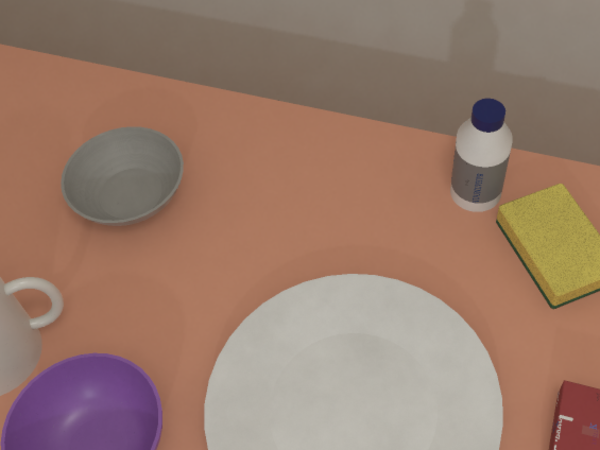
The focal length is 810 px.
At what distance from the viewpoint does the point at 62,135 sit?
0.91m

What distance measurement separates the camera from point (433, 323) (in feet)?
2.39

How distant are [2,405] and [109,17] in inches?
25.92

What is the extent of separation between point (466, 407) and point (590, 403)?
3.99 inches

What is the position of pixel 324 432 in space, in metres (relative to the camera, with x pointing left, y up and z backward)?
(-0.021, -0.176, -0.692)

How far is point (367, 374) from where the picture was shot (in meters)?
0.72

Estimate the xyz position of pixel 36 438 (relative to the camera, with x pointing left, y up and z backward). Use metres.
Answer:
(0.220, -0.179, -0.696)

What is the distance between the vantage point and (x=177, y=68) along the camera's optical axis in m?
1.25

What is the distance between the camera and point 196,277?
0.80 m

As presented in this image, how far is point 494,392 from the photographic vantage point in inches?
26.90

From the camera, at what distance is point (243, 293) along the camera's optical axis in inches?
30.73

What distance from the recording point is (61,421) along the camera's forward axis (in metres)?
0.71

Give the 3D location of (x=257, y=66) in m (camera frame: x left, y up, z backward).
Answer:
(0.061, 0.230, -1.182)

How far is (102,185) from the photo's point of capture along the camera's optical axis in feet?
2.83
